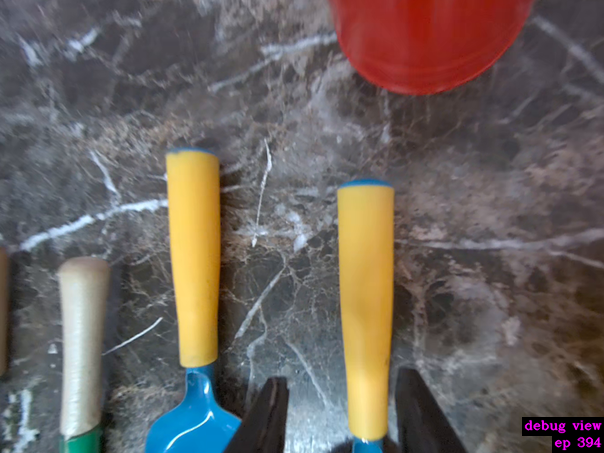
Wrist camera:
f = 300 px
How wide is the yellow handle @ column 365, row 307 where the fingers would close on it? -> I'd say 2.2 cm.
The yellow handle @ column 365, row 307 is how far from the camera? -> Close to 12.7 cm.
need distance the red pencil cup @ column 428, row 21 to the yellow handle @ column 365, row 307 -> ~10.1 cm
